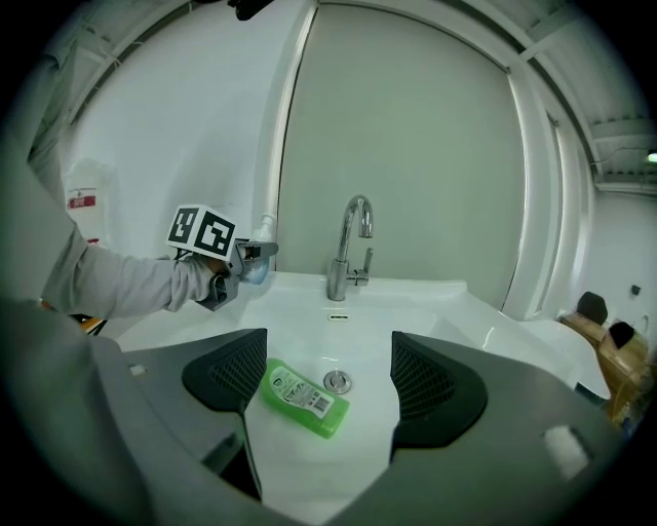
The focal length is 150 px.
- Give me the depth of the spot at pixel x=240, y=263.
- 9.3 inches
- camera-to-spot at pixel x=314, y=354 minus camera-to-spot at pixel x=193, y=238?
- 7.8 inches
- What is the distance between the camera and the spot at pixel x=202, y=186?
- 14.8 inches
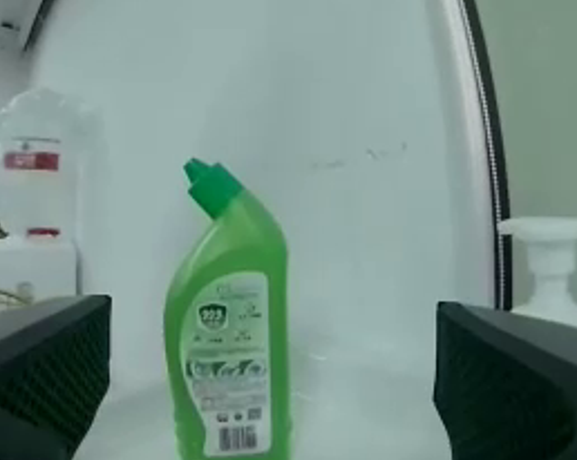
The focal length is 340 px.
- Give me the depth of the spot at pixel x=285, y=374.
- 9.4 inches
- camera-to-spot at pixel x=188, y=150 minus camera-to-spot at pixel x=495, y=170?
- 6.6 inches
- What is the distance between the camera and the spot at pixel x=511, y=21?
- 12.4 inches
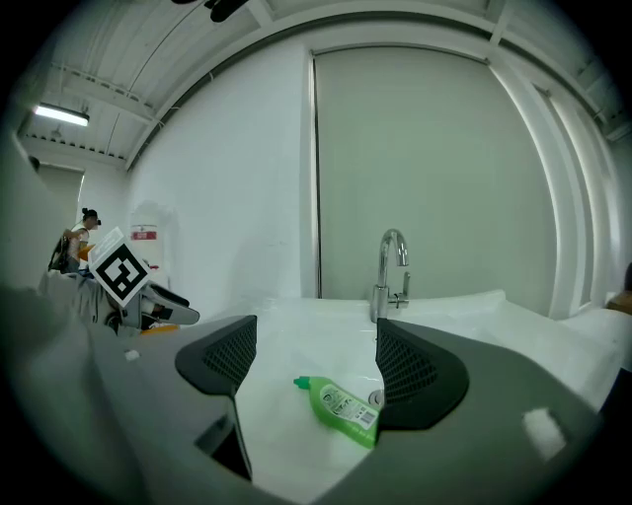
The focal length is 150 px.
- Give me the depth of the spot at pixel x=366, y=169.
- 22.7 inches
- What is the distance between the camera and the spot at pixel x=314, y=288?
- 23.0 inches
